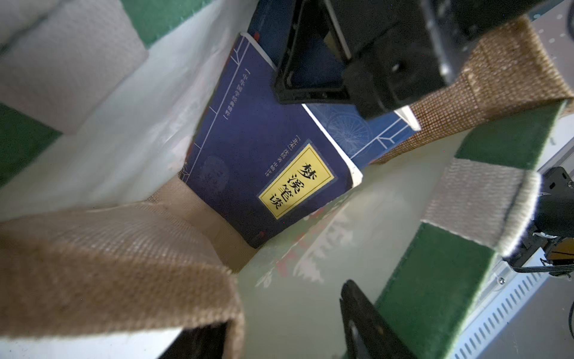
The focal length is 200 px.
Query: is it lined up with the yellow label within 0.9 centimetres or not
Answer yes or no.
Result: no
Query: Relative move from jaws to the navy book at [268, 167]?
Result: Head 1.7 centimetres left, 0.8 centimetres up and 11.2 centimetres forward.
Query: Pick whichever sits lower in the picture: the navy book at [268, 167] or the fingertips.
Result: In the picture, the fingertips appear lower than the navy book at [268, 167].
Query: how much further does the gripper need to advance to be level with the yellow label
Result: I'd say 9.8 centimetres.
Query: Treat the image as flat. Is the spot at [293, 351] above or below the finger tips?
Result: In the image, the spot at [293, 351] is below the finger tips.
